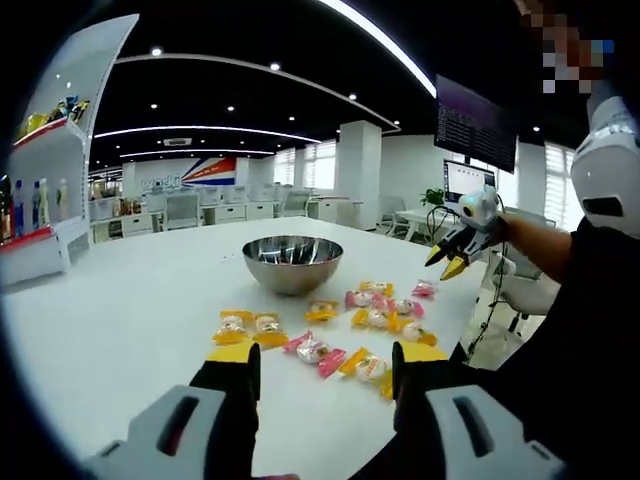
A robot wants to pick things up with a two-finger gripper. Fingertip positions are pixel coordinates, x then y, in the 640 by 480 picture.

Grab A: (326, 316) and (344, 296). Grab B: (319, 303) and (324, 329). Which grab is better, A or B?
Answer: B

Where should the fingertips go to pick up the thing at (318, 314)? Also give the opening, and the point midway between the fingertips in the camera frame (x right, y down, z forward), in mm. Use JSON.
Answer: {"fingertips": [[301, 314], [340, 316]], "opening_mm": 64, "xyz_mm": [-9, 119, 338]}

